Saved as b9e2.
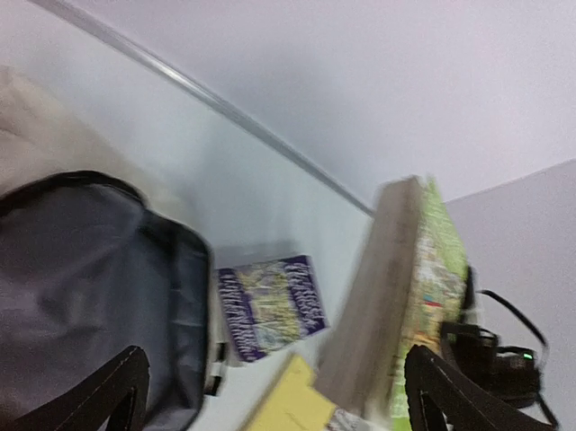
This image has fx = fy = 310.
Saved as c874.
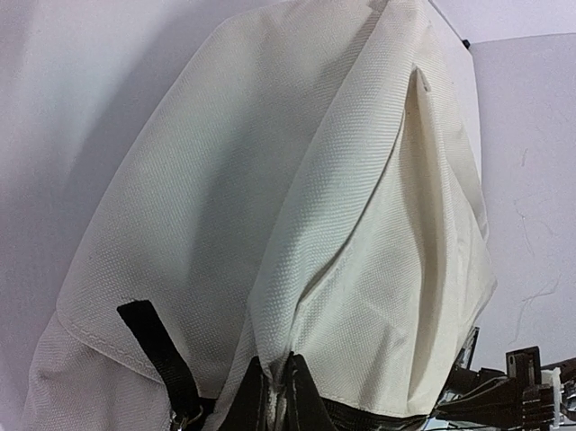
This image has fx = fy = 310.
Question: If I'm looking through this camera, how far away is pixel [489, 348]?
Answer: 62.0 cm

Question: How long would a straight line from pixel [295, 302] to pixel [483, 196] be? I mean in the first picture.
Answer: 62.5 cm

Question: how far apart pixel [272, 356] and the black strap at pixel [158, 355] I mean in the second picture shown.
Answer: 4.5 cm

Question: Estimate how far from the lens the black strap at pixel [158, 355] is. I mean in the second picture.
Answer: 9.4 cm

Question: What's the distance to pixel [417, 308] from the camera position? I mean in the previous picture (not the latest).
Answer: 17.2 cm

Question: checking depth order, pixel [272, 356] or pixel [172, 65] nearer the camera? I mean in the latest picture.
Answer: pixel [272, 356]

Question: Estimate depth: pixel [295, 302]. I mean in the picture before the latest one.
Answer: 45.8 cm

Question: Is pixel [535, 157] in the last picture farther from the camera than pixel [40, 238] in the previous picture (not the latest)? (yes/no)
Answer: yes

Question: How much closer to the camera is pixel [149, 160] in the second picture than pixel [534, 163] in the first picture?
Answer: 45.7 cm

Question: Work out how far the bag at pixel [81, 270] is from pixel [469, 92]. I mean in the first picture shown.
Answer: 61.1 cm

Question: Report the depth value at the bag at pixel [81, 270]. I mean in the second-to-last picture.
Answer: 21.6 cm

